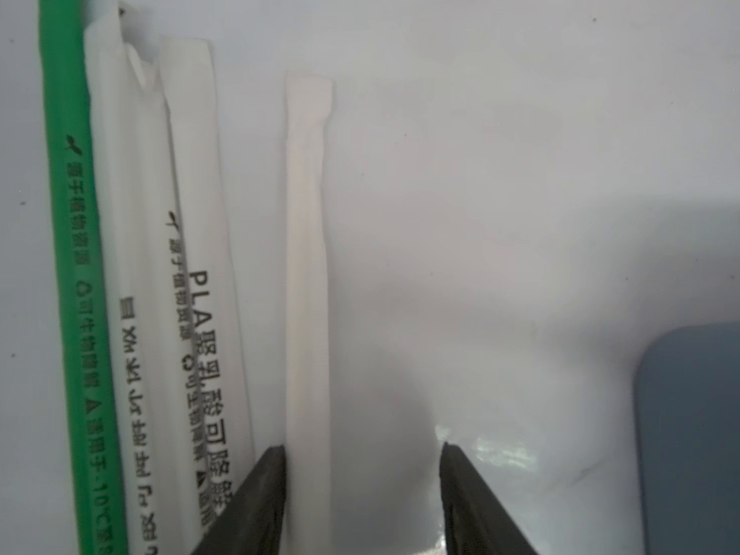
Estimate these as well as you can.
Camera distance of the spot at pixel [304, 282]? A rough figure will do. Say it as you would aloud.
four inches
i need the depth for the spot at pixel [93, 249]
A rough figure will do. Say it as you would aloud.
four inches
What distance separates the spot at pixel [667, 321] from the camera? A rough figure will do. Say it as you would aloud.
four inches
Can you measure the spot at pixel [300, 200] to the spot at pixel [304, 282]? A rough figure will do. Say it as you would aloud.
one inch
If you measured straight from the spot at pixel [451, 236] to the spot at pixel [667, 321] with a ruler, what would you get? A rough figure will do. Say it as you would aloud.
three inches
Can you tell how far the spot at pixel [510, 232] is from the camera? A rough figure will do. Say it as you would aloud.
four inches
